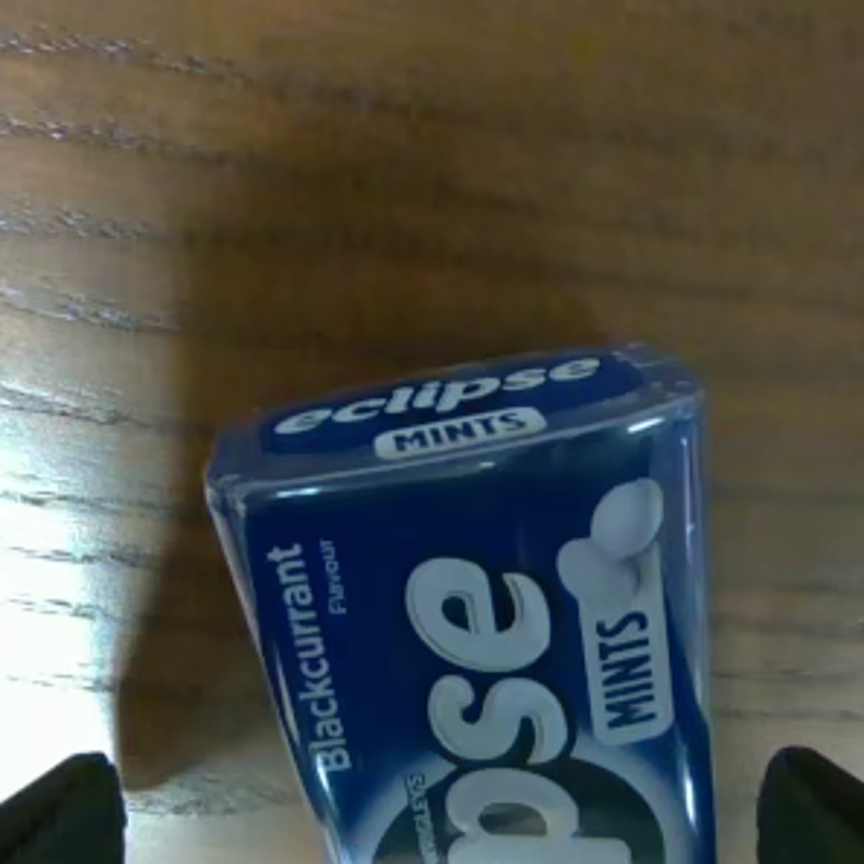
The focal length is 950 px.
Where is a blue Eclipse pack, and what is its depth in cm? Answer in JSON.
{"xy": [461, 507], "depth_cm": 7.1}
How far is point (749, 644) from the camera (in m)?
0.104
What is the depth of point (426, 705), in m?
0.076
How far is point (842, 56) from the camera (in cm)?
8.6
